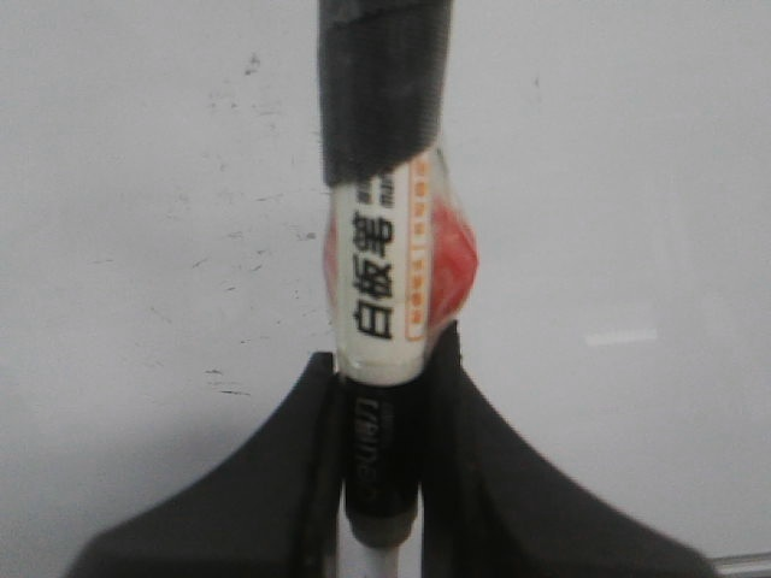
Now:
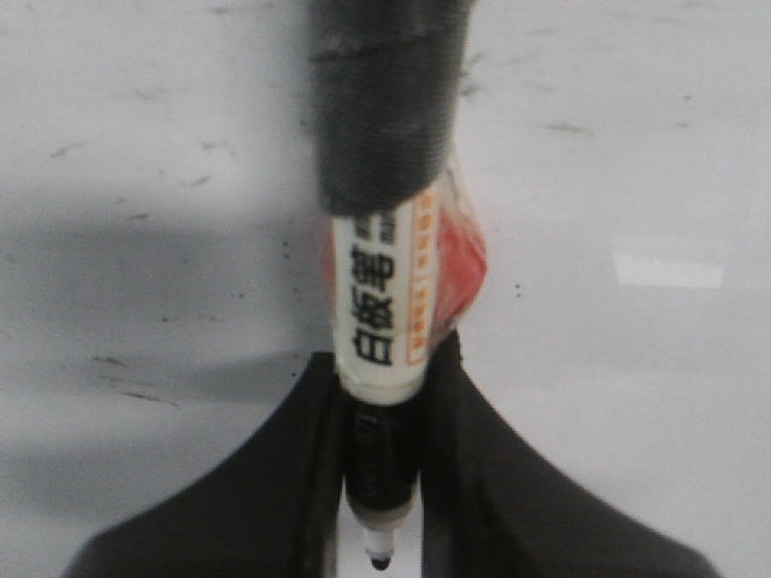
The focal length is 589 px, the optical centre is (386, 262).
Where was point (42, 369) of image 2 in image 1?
[178, 384]
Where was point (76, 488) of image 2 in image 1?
[190, 470]
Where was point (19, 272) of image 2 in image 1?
[171, 327]
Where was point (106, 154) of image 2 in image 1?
[216, 261]
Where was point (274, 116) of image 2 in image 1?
[286, 234]
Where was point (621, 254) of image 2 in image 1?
hidden
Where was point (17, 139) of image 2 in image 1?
[177, 261]
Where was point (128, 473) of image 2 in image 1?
[221, 451]
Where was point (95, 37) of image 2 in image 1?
[213, 214]
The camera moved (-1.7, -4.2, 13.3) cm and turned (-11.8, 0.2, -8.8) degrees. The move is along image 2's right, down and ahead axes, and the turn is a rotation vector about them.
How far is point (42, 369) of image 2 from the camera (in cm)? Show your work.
Same point in image 1: (178, 384)
Lens distortion: small
Corrected for the turn = (178, 384) rotated by (11.8, -0.2, 8.8) degrees = (172, 229)
Disparity in y = 229 − 369 = -140 px
Pixels from centre = 229 − 262 = -33 px
Depth = (focal length × move down − pixels from centre × move ahead) ÷ disparity = (589 × (-4.2) − (-33) × 13.3) ÷ (-140) = (-2473.8 − (-438.9)) ÷ (-140) = -2034.9 ÷ (-140) = 14.5 cm
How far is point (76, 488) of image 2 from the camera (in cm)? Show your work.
Same point in image 1: (190, 470)
Lens distortion: small
Corrected for the turn = (190, 470) rotated by (11.8, -0.2, 8.8) degrees = (177, 311)
Disparity in y = 311 − 488 = -177 px
Pixels from centre = 311 − 262 = 49 px
Depth = (focal length × move down − pixels from centre × move ahead) ÷ disparity = (589 × (-4.2) − 49 × 13.3) ÷ (-177) = (-2473.8 − 651.7) ÷ (-177) = -3125.5 ÷ (-177) = 17.7 cm
